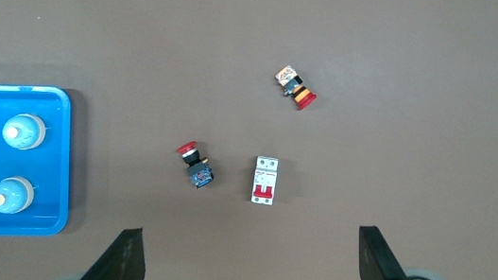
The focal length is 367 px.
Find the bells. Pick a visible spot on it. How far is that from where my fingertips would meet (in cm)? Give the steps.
Where the fingertips would meet: at (251, 234), depth ≈ 16.4 cm
Bells: at (24, 131), depth ≈ 62.9 cm
Forward = object depth - fingertip depth = 62.9 - 16.4 = 46.5 cm
Right of the fingertips ≈ -42.6 cm
Down from the fingertips ≈ -0.7 cm
Total distance = √(forward² + right² + down²) = √(46.5² + (-42.6)² + (-0.7)²) = 63.1 cm
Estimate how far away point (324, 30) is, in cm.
67.0
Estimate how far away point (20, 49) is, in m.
0.670
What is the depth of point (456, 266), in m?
0.661
